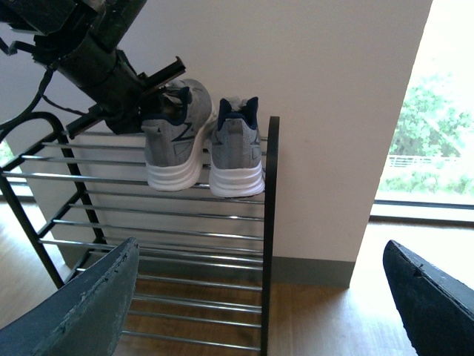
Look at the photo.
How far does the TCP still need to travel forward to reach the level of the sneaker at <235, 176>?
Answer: around 27.3 centimetres
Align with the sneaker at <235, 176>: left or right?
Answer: left
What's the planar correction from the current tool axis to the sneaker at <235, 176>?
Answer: 1.1 centimetres to the left, 12.4 centimetres down
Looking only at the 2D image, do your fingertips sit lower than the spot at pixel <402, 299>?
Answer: no
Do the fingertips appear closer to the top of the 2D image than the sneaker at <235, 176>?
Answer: no
